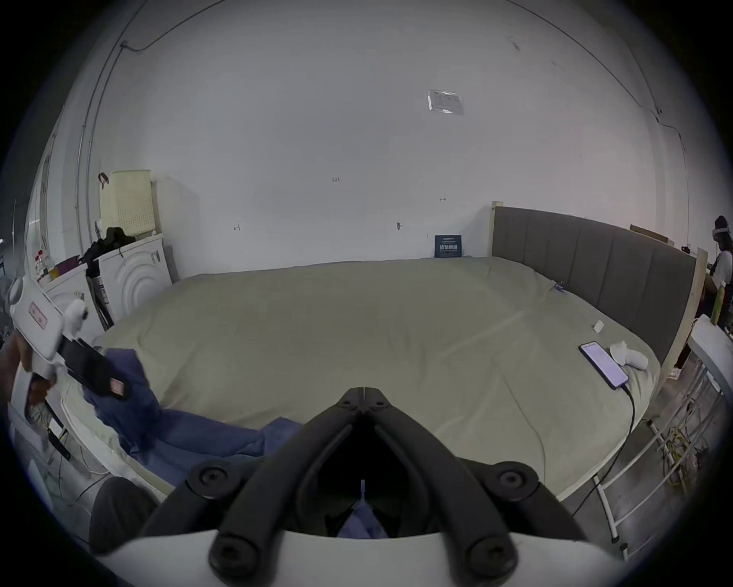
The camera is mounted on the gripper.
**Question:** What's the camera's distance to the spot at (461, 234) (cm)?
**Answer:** 124.1 cm

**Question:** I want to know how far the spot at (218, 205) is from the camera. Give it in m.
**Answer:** 1.089 m

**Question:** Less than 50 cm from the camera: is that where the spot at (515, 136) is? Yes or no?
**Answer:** no

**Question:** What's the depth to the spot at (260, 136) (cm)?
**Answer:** 95.3 cm

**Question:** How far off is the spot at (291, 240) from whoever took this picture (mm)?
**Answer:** 1210 mm

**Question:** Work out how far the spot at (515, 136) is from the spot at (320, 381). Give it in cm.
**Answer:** 175.4 cm

